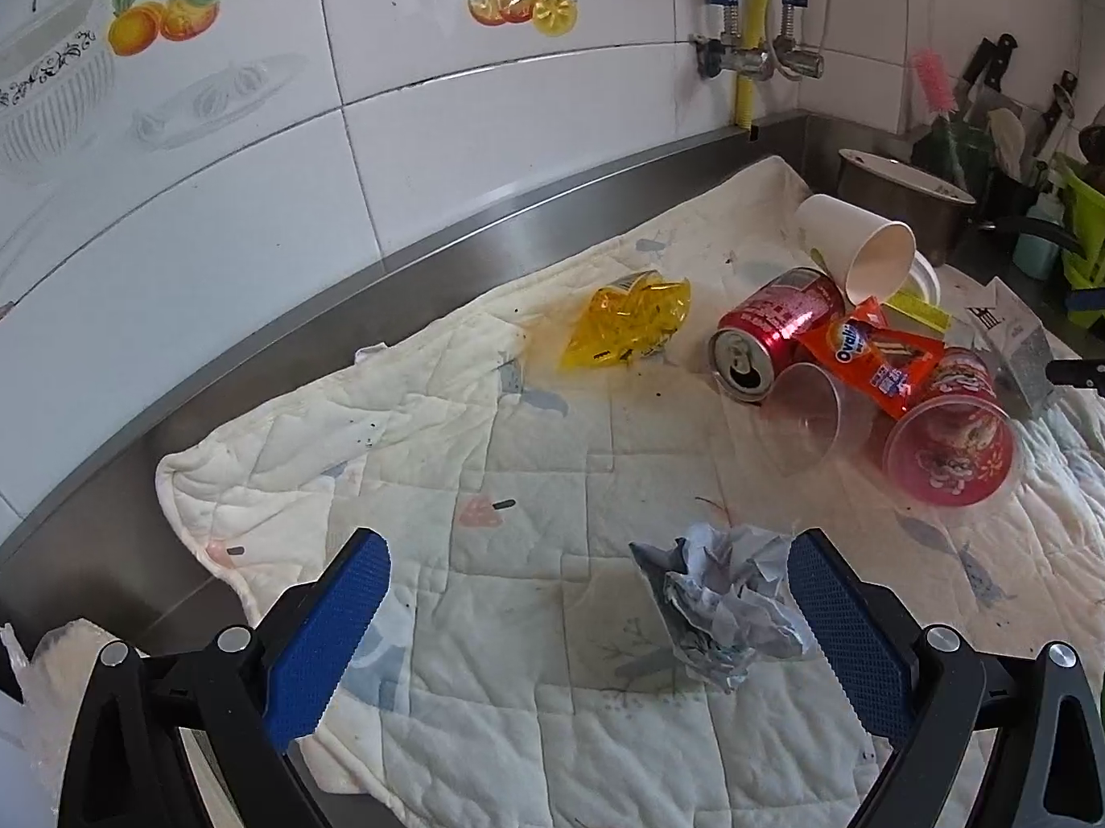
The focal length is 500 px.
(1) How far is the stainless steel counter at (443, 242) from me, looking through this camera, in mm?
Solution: ~310 millimeters
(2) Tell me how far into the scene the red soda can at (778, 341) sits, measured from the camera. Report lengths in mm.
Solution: ~295 millimeters
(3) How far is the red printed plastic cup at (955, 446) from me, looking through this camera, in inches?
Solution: ~11.1 inches
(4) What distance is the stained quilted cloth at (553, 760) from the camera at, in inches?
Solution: ~7.1 inches
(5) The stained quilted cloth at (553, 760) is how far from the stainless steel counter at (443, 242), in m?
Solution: ~0.307 meters
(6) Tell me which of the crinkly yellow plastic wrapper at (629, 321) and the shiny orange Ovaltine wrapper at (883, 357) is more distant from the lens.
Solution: The crinkly yellow plastic wrapper
